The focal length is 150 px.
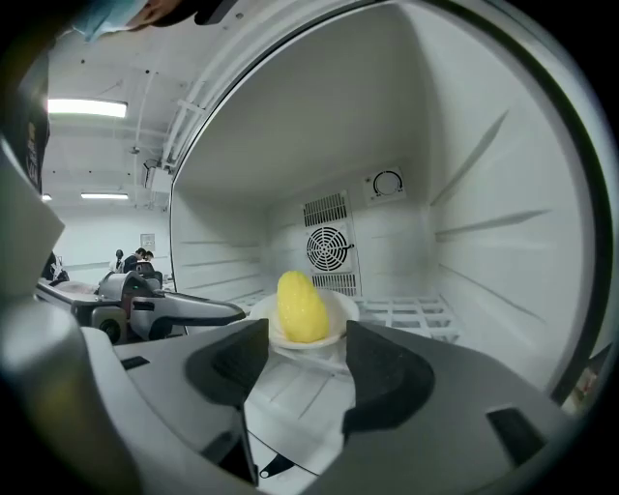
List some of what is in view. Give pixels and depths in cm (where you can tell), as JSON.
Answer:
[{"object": "fridge", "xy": [484, 193]}, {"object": "white plate", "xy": [334, 332]}, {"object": "round fan vent", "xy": [327, 247], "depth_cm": 26.8}]

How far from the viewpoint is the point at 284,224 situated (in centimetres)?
33.0

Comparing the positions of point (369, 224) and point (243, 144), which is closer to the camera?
point (243, 144)

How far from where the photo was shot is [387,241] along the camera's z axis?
8.43 inches

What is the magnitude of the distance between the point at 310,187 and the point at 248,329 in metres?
0.27

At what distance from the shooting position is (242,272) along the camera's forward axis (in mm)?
308

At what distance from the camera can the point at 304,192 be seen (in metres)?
0.30

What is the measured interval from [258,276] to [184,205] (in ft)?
0.72

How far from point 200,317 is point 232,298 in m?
0.19

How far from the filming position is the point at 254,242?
1.128 feet

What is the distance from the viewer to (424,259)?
183 mm

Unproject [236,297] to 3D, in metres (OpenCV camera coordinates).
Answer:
(-0.145, 0.106, 0.287)

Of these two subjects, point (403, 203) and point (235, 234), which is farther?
point (235, 234)

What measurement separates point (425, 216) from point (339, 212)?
13.9 cm

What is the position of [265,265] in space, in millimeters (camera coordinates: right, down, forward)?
(-99, 45, 360)

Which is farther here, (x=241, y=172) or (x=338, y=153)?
(x=241, y=172)

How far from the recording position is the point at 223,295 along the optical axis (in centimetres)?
26.4

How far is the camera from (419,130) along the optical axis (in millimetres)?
112
